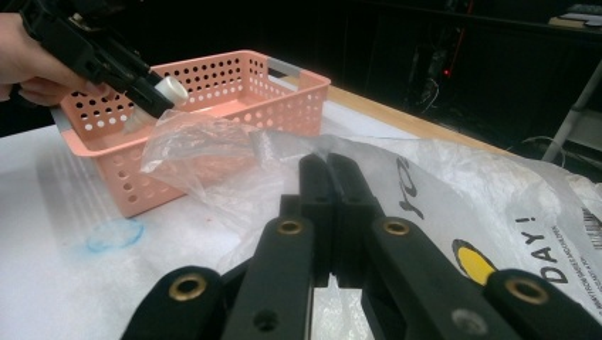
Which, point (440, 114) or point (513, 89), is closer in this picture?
point (513, 89)

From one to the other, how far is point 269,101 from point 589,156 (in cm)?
162.0

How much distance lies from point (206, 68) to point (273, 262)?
0.491m

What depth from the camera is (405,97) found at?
67.41 inches

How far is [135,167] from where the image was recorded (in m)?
0.281

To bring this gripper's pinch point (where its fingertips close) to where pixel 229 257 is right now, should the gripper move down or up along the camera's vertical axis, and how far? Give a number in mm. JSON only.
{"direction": "down", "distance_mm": 69}

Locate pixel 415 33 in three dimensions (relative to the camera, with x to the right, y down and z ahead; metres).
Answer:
(0.545, -0.650, 1.459)

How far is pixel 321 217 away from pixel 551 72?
1.726 meters

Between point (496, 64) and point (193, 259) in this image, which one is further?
point (496, 64)

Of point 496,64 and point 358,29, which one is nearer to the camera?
point 358,29

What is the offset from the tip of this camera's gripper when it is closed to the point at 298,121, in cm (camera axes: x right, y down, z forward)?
(-1.1, -6.9, 28.6)

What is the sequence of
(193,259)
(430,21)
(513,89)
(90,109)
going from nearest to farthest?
(193,259)
(90,109)
(430,21)
(513,89)

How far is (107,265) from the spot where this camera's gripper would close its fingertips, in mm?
238

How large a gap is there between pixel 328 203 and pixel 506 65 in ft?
6.044

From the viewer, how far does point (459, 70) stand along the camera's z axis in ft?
5.842

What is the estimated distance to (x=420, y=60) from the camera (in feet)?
5.852

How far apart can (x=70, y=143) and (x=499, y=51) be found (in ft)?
6.054

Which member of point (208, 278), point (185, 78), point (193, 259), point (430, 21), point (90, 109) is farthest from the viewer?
point (430, 21)

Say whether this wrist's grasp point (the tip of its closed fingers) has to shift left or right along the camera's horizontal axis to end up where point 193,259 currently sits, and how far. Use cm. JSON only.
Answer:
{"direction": "left", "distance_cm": 10.0}

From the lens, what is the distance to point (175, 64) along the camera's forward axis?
0.458m

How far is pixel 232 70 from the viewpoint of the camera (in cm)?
52.5

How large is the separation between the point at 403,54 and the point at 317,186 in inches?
62.25

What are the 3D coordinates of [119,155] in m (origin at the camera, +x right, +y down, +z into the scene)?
(-0.156, -0.013, 0.266)

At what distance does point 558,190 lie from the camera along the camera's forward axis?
252mm

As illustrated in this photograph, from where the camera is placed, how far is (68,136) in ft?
0.888

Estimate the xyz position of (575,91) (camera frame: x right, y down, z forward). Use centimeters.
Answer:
(114.3, -32.7, 127.3)

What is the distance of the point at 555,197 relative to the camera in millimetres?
250
